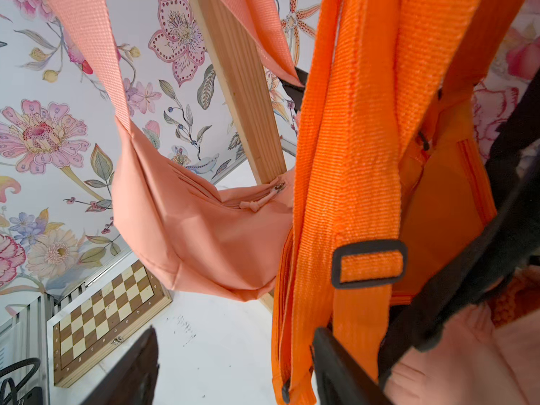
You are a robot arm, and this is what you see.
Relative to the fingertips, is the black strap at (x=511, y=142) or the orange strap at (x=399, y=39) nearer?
the orange strap
